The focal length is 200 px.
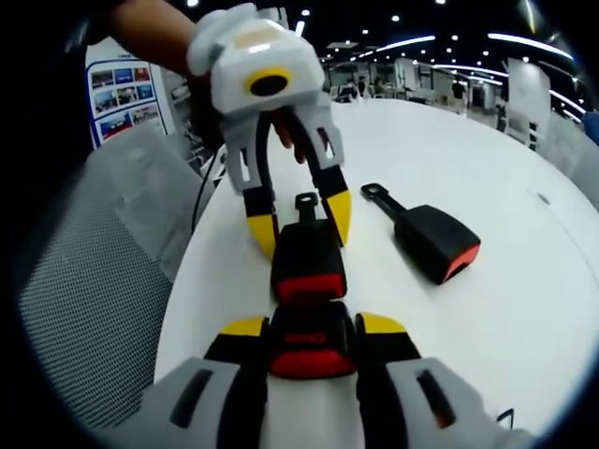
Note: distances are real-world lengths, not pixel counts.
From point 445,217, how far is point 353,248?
0.294ft

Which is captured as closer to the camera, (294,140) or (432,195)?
(294,140)

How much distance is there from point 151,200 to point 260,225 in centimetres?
18.7

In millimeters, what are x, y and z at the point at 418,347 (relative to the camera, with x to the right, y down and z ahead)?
(72, 76, 96)

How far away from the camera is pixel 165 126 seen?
4.957 ft

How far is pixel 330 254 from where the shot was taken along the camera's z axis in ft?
0.43

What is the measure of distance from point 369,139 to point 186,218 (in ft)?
1.31

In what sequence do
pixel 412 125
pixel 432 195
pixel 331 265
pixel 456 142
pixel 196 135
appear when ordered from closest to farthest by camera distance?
1. pixel 331 265
2. pixel 432 195
3. pixel 456 142
4. pixel 412 125
5. pixel 196 135

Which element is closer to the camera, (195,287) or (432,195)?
(195,287)

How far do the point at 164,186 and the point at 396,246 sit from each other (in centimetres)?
30.9

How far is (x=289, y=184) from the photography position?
0.922 feet

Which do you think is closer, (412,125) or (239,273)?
(239,273)

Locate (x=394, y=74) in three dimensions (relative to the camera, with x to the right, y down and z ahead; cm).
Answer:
(248.7, -441.3, 388.8)

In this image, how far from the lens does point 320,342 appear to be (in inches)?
3.61

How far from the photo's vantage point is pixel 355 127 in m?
0.51

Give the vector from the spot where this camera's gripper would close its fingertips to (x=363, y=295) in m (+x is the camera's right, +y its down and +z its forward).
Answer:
(0.038, -0.014, 0.010)

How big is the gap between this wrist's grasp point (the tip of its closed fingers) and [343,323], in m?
0.03

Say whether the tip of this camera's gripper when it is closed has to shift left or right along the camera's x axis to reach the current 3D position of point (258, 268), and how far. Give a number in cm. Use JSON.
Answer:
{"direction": "left", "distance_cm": 4.7}

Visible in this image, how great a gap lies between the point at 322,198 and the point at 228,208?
6.24 inches

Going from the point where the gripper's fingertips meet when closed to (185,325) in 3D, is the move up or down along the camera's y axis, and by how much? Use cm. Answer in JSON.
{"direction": "down", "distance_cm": 1.9}

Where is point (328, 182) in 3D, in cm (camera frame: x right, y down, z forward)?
(1.7, -3.7, 15.3)

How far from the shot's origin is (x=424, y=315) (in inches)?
4.39

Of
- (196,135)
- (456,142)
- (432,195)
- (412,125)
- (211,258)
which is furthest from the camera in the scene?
(196,135)

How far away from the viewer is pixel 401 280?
5.43 inches

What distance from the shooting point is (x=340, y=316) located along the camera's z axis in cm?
10.5

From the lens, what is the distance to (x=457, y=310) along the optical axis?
106 millimetres

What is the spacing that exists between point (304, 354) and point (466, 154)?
18.92 inches
